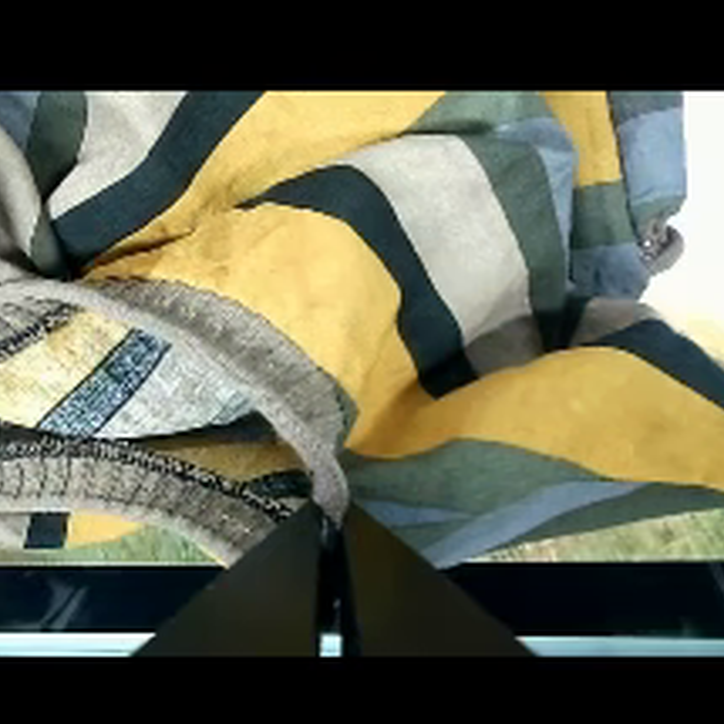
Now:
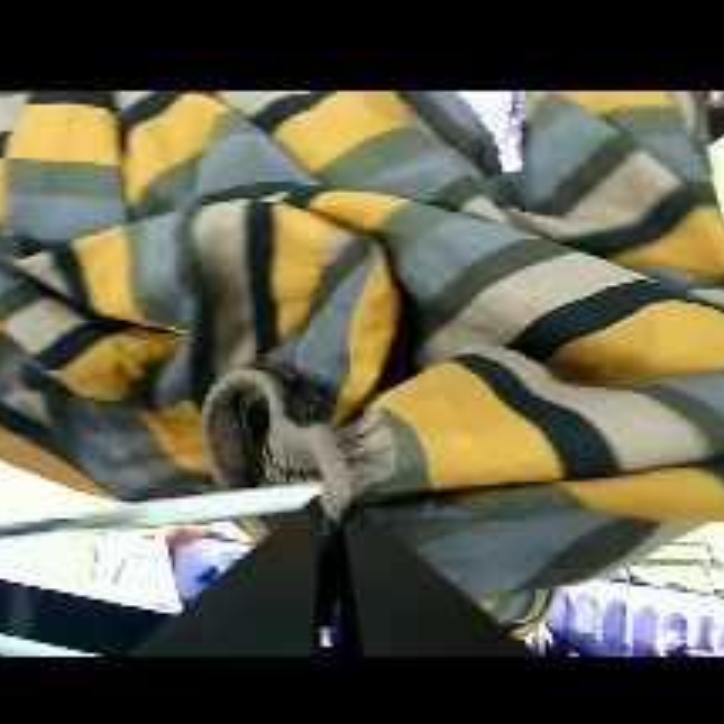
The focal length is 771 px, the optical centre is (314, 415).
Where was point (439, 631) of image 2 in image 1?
on the gripper
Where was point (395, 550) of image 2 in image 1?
on the gripper
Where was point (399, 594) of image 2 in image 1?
on the gripper
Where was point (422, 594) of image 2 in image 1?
on the gripper
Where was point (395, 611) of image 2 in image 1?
on the gripper
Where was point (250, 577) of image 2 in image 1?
on the gripper
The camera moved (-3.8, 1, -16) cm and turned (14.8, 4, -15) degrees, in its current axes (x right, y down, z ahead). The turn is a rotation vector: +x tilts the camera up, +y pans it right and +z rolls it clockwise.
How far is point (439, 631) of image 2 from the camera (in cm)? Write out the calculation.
Same point in image 1: it moves with the camera, so can't triangulate
Estimated depth: about 13.0 cm
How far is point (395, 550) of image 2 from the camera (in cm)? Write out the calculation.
Same point in image 1: it moves with the camera, so can't triangulate
Estimated depth: about 16.5 cm
